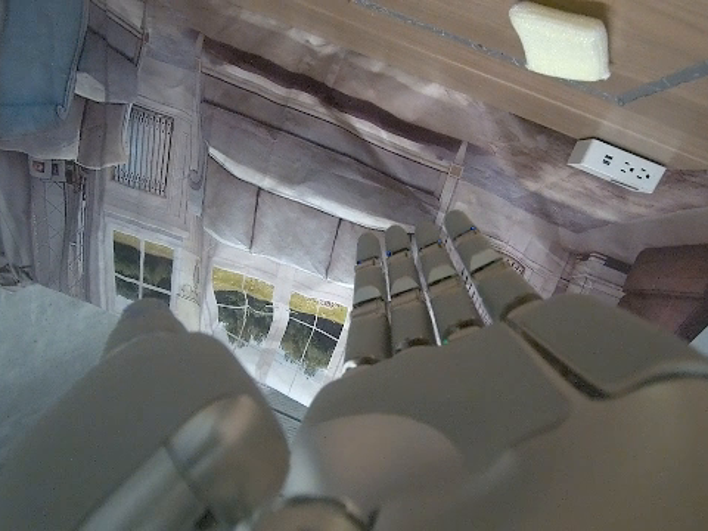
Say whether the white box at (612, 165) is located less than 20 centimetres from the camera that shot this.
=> no
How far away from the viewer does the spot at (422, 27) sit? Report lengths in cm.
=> Close to 41.8 centimetres.
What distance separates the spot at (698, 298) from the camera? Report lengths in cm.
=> 57.5 centimetres or so.
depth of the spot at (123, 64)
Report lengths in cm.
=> Roughly 82.9 centimetres from the viewpoint.
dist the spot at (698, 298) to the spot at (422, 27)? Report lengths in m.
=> About 0.684 metres apart.
